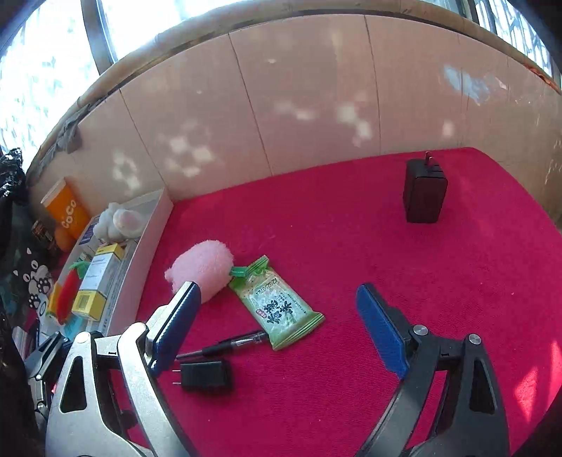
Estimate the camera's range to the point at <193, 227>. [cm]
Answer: The point at <193, 227> sits about 32 cm away.
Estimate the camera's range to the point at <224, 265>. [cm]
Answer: The point at <224, 265> sits about 21 cm away.
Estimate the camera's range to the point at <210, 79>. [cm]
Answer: The point at <210, 79> sits about 24 cm away.
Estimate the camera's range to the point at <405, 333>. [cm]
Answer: The point at <405, 333> sits about 7 cm away.
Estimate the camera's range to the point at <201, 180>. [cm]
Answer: The point at <201, 180> sits about 36 cm away.
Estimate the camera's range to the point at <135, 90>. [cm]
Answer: The point at <135, 90> sits about 23 cm away.
